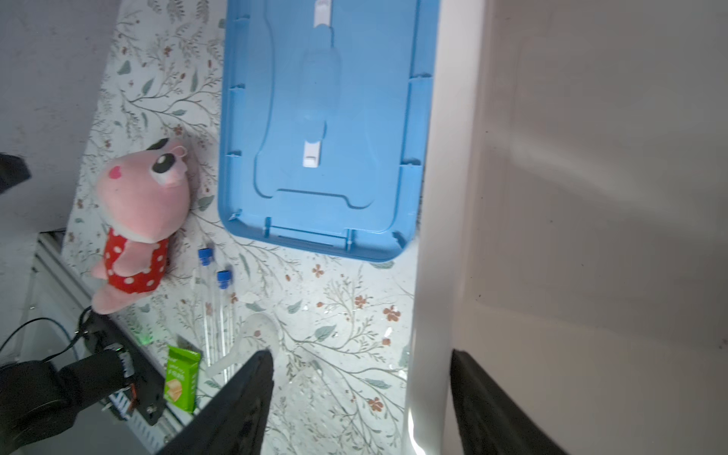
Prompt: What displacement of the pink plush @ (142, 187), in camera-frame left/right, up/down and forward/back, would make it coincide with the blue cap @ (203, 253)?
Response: Right by 35mm, then down by 75mm, then forward by 52mm.

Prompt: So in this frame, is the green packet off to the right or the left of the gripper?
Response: Left.

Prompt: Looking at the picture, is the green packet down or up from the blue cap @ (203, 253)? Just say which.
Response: Down.

